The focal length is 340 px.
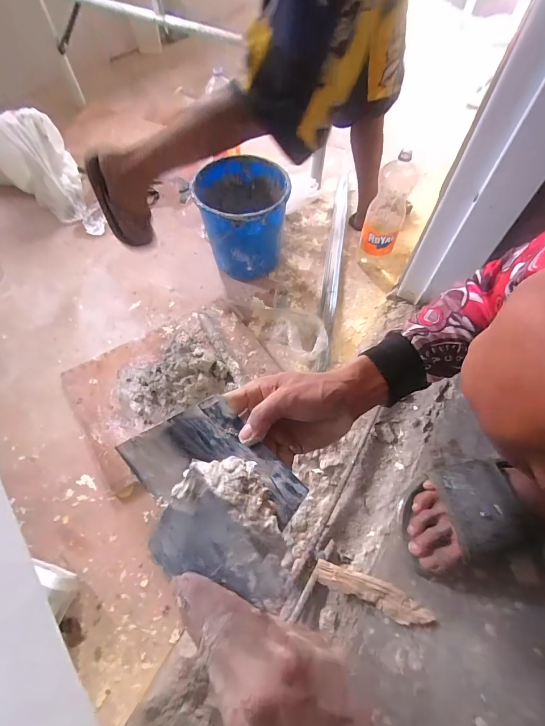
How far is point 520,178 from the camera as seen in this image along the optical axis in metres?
0.453

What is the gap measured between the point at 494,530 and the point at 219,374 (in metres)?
0.629

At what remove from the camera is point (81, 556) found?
0.703 m

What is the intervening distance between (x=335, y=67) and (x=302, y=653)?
33.48 inches

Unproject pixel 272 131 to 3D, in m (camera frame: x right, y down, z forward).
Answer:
(0.001, -0.436, 0.643)

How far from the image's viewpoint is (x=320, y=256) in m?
1.113

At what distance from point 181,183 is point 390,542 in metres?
1.280

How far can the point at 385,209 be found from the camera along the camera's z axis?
0.925 meters

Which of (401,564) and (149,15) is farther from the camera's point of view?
(149,15)

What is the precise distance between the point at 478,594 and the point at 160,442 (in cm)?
44.6

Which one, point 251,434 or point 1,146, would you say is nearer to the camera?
point 251,434

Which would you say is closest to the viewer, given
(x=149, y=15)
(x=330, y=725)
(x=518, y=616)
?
(x=330, y=725)

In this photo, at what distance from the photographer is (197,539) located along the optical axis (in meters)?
0.249

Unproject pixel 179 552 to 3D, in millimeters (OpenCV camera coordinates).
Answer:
(-73, 150, 270)

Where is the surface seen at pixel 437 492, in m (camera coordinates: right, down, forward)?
(0.221, 0.173, 0.457)

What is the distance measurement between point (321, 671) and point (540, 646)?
0.383 m

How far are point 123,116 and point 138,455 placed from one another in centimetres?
175.8

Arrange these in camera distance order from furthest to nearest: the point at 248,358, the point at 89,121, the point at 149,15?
1. the point at 89,121
2. the point at 149,15
3. the point at 248,358

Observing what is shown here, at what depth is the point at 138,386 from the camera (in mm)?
866

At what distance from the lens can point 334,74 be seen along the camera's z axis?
65.8 cm

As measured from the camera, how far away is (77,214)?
1227 millimetres

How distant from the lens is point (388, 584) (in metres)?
0.431
